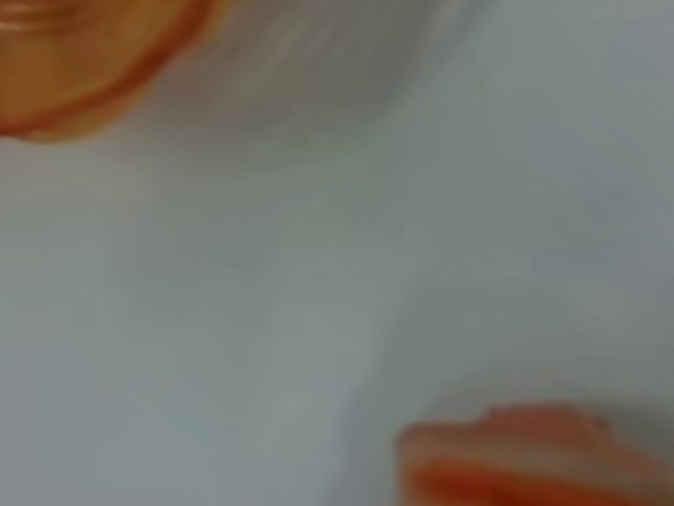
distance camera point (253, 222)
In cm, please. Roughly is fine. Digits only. 27
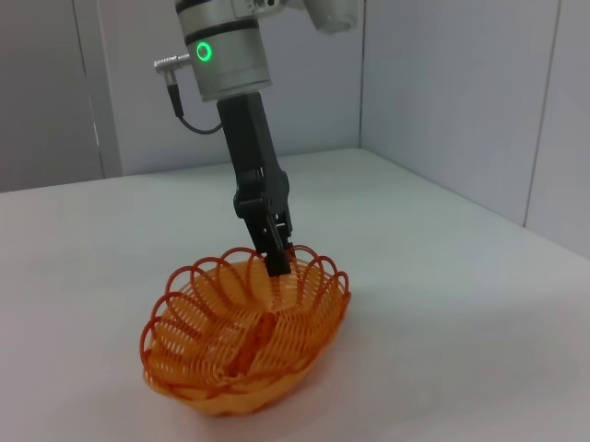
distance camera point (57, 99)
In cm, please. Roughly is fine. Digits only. 103
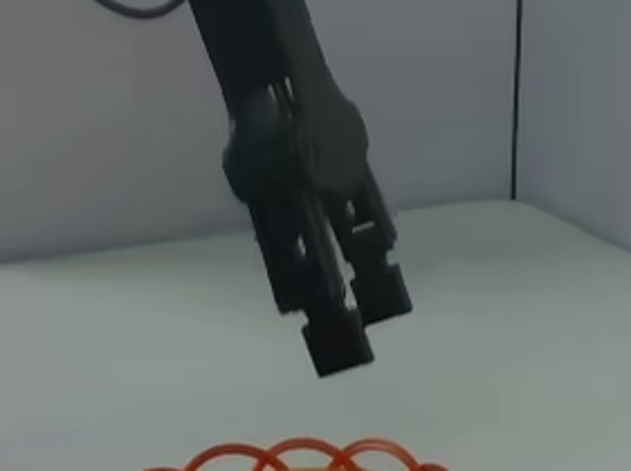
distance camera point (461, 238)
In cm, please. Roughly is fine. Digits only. 92
